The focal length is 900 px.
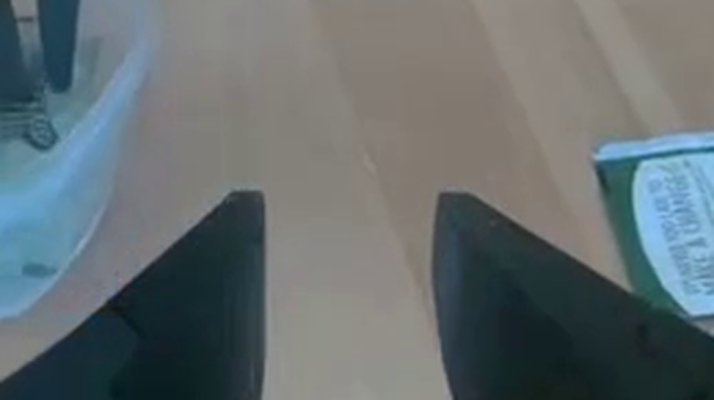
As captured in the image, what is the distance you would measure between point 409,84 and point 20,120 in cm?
11.6

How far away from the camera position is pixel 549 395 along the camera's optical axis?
76mm

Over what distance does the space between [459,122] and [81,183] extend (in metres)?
0.114

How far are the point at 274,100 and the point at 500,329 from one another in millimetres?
183

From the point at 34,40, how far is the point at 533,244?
0.582 ft

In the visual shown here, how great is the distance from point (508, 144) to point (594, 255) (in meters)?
0.038

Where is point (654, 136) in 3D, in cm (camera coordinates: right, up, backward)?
(8.6, 1.9, -26.7)

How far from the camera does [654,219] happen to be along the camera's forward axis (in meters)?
0.254

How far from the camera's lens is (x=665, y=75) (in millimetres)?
277

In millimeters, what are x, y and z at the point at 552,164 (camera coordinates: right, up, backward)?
(55, 11, -260)

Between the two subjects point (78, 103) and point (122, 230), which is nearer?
point (78, 103)

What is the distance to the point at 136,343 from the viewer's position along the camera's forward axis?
0.216ft

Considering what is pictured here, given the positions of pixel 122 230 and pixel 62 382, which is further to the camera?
pixel 122 230

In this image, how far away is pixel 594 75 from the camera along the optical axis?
274 millimetres

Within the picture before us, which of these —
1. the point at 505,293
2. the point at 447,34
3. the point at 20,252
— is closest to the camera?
the point at 505,293

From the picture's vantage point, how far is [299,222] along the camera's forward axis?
0.245 meters

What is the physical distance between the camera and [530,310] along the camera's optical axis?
0.079m

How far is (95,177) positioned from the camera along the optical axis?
0.666ft

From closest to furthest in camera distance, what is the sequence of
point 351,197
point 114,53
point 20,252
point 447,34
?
point 20,252, point 114,53, point 351,197, point 447,34

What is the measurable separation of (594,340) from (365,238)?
0.570 feet

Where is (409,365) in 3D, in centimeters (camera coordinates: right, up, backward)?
(1.2, -4.1, -23.2)

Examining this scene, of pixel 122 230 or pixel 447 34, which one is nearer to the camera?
pixel 122 230

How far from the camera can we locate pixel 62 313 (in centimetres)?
22.8
